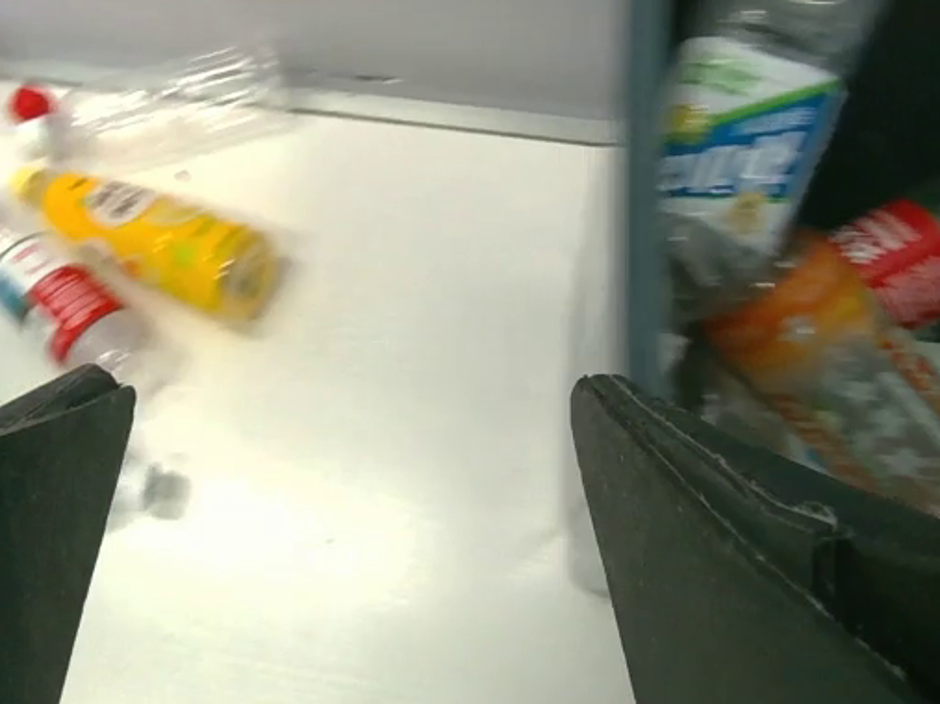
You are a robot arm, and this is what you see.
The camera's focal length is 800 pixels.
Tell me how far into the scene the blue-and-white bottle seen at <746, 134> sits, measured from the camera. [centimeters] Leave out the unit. 31
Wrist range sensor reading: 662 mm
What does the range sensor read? 662 mm
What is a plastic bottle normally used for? Holding drinks or other liquids
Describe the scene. Several plastic bottles lie at the left of a white surface, including a yellow one and one with a red label. On the right, more bottles are piled in a dark container with a grey-blue edge. Two dark gripper fingers show at the bottom of the view, and parts of the image are blurry.
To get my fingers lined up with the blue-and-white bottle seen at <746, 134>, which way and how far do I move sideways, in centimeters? right by 15
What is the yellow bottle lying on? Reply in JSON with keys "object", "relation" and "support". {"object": "yellow bottle", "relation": "on", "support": "white surface"}
